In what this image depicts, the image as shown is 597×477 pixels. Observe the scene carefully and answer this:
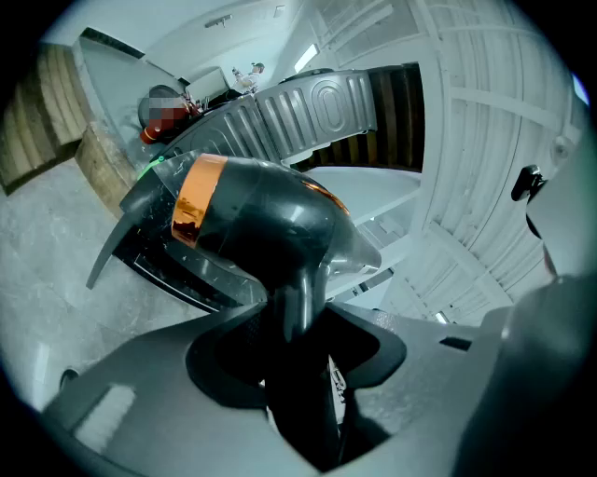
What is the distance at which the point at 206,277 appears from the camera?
39.4cm

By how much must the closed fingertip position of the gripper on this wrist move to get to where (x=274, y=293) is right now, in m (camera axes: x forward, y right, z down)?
(-0.030, -0.022, -0.019)

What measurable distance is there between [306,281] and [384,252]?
230.1cm

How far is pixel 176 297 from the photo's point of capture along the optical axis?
21.49 inches

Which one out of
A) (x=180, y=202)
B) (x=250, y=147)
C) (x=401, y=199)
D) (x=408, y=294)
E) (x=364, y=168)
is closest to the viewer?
(x=180, y=202)

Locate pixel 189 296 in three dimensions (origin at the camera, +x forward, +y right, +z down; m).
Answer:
(0.618, -0.591, 0.331)

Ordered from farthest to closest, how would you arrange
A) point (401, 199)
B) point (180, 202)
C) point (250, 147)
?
point (401, 199)
point (250, 147)
point (180, 202)

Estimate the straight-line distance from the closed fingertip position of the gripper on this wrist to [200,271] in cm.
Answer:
40.9

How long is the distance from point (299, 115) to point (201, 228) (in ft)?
3.416

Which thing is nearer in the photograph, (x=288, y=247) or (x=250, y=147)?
(x=288, y=247)

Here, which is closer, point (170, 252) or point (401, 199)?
point (170, 252)

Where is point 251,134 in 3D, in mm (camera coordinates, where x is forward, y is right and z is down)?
(758, -301, -649)

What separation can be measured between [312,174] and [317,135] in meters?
1.772

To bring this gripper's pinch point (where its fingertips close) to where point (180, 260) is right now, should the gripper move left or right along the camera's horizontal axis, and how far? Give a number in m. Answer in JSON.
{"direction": "left", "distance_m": 0.341}

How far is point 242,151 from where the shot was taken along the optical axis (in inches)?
31.88

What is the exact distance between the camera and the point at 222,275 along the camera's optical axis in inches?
16.40

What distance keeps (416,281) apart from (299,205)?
350.0 centimetres

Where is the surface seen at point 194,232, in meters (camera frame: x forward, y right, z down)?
(0.065, -0.055, -0.002)

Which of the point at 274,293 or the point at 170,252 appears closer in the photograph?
the point at 274,293

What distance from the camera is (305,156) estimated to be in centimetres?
99.4

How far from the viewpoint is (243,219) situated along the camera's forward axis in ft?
0.225

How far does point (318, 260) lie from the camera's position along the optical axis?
0.271 feet

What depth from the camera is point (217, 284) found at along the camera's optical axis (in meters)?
0.433

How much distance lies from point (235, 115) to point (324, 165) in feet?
6.408

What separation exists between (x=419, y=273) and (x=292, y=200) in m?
3.281

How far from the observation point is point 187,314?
33.04 inches

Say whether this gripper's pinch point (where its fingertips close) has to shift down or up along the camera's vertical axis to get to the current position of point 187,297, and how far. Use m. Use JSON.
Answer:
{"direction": "down", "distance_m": 0.278}
